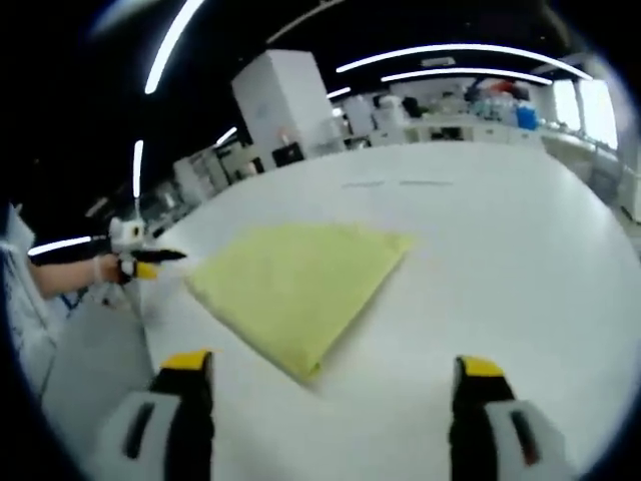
distance the spot at pixel <413, 278> and the spot at pixel <271, 147>
Give it in meters. A rough figure will do. Around 3.34 m, point to point.
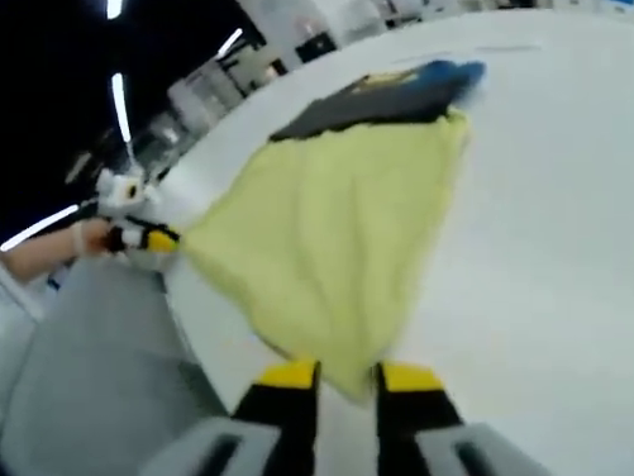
distance the spot at pixel <330, 48> and the spot at pixel <322, 208>
Give it in meters. A rough figure will do. Around 2.87 m, point to point.
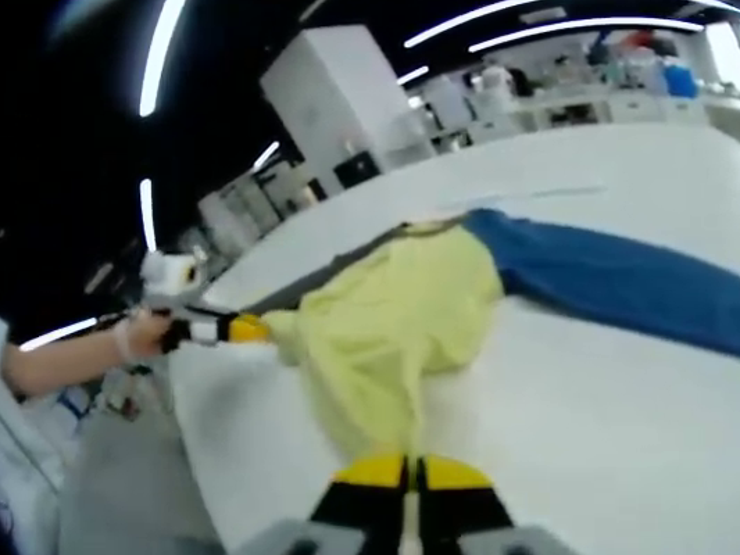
distance the spot at pixel <522, 504> and the spot at pixel <576, 196>
Give it in meters. A rough figure will do. Around 0.38 m, point to point.
